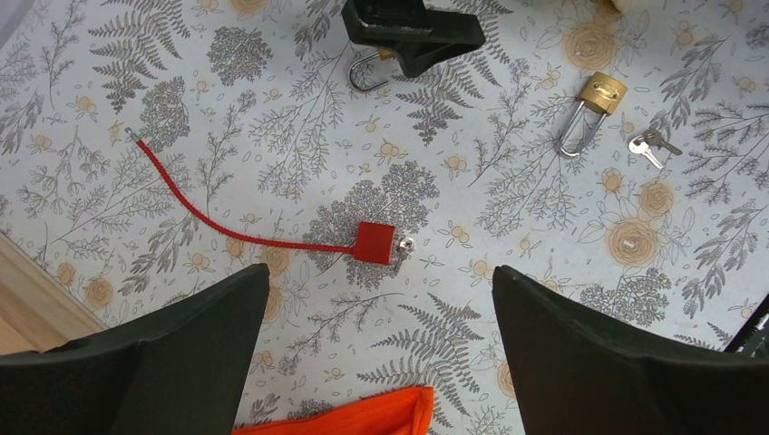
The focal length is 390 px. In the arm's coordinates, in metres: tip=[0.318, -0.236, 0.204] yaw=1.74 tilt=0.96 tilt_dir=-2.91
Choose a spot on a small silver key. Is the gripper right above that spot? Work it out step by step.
Small silver key: at (639, 147)
Where the gripper would land: (403, 261)
Gap right in the image: about 0.200 m
Gap up in the image: about 0.097 m
Image right, in the arm's axes = (cos(yaw), sin(yaw)) = (cos(1.74), sin(1.74)) = (-0.168, 0.986)
Image up, in the arm's axes = (-sin(yaw), cos(yaw)) = (-0.986, -0.168)
Move = gap right * image right + gap up * image up = 0.200 * (-0.168, 0.986) + 0.097 * (-0.986, -0.168) = (-0.129, 0.181) m
Goal = tip + move = (0.318, -0.236) + (-0.129, 0.181) = (0.189, -0.055) m
Distance to move = sqrt((-0.129)^2 + 0.181^2) = 0.222 m
Lined up (within 0.02 m)? 0.222 >= 0.02, so no
